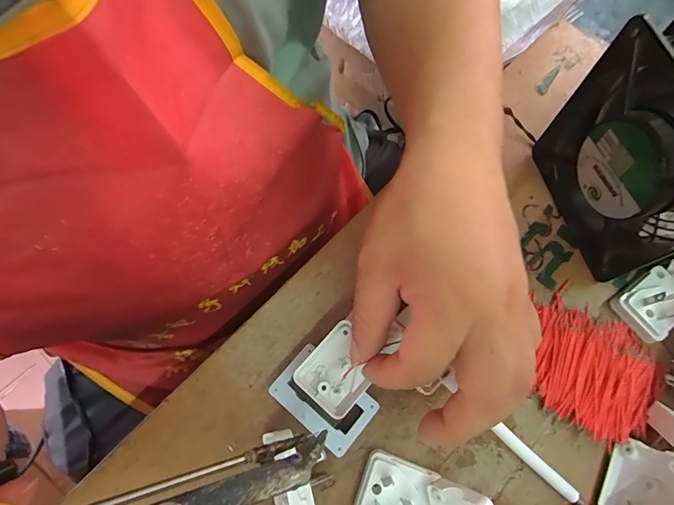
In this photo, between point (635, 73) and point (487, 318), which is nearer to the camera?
point (487, 318)

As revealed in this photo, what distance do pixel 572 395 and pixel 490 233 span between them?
14.2cm

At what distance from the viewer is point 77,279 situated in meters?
0.22

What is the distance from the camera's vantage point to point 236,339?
25.7 centimetres

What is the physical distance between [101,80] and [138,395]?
1.009 feet

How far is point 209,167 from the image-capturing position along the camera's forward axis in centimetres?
18.8

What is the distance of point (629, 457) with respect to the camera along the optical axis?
21.3cm

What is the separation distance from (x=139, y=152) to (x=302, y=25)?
17.2cm

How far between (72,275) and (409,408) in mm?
218

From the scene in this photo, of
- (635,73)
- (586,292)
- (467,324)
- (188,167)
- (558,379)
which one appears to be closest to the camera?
(467,324)

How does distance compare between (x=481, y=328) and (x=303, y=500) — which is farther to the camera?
(x=303, y=500)

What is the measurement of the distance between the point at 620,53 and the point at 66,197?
306 millimetres

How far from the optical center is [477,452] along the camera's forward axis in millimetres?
224

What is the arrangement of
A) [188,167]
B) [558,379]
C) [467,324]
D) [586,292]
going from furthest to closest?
[586,292] → [558,379] → [188,167] → [467,324]

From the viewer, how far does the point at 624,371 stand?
0.22m

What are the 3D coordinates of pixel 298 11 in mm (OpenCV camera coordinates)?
(-25, -162, 264)

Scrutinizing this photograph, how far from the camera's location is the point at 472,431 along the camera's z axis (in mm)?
164

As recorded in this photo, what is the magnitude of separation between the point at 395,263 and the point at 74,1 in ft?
0.47

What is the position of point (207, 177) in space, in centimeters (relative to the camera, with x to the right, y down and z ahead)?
(-6.2, -3.6, 18.7)

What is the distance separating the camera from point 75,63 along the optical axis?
0.15 m

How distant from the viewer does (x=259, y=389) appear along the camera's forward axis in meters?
0.25

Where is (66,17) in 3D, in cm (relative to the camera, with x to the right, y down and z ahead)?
(-8.5, -7.4, 12.7)
